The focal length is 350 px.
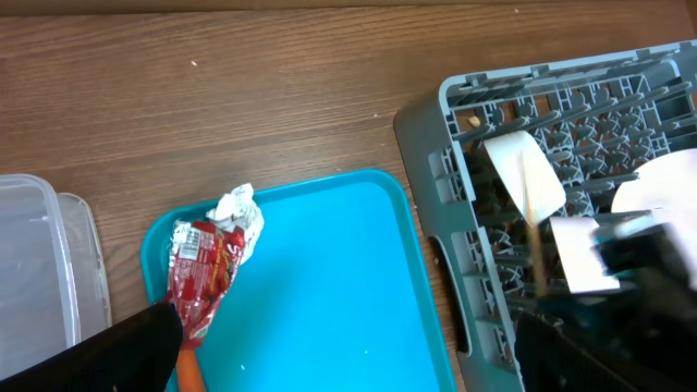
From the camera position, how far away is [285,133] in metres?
0.432

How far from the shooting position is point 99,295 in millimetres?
339

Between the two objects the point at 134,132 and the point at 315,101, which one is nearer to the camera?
the point at 134,132

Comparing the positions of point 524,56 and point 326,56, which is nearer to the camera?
point 326,56

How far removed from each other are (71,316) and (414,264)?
0.343 m

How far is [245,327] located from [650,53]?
0.653 m

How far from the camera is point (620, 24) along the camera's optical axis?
0.650 meters

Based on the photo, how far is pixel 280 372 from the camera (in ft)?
1.273

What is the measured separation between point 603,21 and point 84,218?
2.793 feet

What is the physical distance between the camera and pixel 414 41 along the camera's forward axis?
0.508 meters

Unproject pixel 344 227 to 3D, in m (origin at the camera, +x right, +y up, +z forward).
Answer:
(-0.007, -0.037, 0.434)

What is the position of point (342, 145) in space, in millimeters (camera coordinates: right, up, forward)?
(-10, 66, 451)

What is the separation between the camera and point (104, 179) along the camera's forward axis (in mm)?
366

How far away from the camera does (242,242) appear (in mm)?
349

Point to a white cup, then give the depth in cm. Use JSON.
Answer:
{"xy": [523, 169], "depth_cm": 39.4}

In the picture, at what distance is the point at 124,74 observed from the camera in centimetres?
38.6

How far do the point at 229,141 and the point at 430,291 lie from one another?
1.001 feet

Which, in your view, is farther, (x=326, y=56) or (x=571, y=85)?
(x=571, y=85)
